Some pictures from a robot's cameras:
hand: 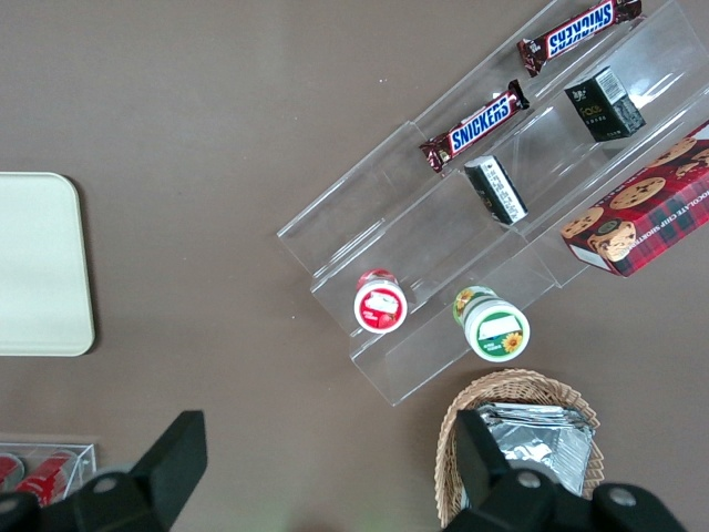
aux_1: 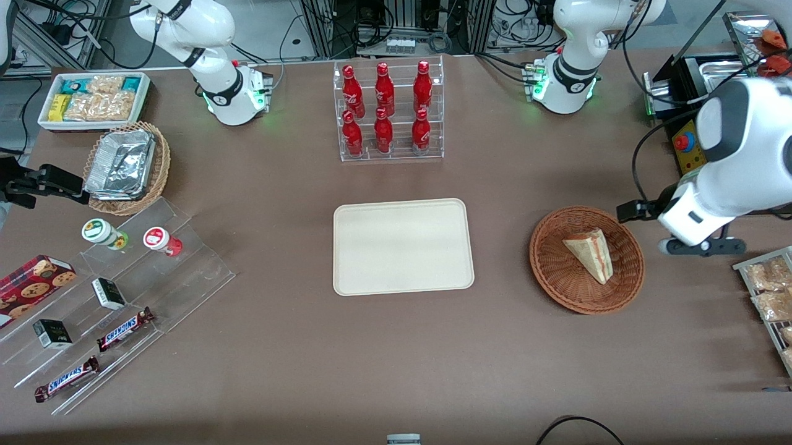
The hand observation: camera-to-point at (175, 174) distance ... 56.8 cm
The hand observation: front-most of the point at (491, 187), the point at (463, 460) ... The point at (463, 460)
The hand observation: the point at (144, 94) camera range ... 54.9 cm
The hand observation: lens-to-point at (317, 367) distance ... 62.3 cm
